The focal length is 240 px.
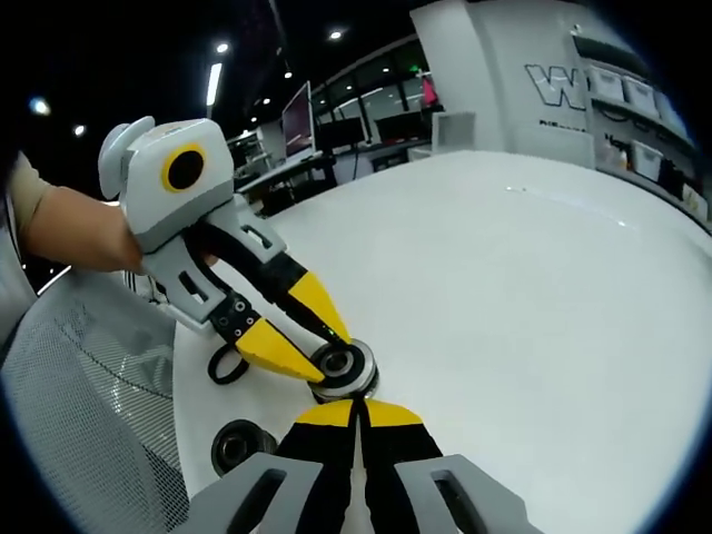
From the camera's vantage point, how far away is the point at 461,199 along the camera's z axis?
1.144ft

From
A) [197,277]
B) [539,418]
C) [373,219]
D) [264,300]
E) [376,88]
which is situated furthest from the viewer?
[376,88]

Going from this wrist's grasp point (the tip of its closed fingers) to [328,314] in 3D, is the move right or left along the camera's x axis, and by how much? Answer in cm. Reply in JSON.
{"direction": "left", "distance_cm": 2.2}

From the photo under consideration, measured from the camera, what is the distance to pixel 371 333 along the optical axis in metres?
0.168

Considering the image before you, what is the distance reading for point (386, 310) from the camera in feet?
0.600

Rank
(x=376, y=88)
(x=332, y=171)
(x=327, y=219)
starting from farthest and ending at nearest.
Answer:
(x=376, y=88) → (x=332, y=171) → (x=327, y=219)

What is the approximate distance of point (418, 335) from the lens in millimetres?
154

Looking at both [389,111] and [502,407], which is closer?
[502,407]

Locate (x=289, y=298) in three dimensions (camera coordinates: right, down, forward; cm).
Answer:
(-4.0, 1.0, 13.3)

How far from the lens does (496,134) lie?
1529 millimetres

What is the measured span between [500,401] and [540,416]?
2.7cm

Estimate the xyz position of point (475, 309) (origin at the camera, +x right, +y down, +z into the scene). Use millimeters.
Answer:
(86, 20, 157)

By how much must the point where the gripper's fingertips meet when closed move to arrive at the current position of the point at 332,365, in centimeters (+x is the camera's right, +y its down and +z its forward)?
(-1.9, -1.4, 0.3)

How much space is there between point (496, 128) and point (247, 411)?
94.36 inches

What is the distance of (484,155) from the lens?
2.368ft

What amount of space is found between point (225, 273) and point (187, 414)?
259mm

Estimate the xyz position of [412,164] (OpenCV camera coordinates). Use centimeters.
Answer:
(18.6, -41.4, 73.2)

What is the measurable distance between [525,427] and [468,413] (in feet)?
0.113

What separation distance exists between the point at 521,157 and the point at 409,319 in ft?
2.938

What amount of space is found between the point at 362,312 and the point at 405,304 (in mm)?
35

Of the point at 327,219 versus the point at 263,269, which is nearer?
the point at 263,269

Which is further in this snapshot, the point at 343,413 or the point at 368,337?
the point at 368,337

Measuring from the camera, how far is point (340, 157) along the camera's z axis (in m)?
1.917

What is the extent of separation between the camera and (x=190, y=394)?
0.151 m

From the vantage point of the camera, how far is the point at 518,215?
260 millimetres

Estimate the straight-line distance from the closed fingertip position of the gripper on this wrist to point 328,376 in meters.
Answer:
0.023

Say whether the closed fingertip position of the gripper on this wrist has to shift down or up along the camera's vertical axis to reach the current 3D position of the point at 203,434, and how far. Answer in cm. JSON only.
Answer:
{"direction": "down", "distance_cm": 5.0}
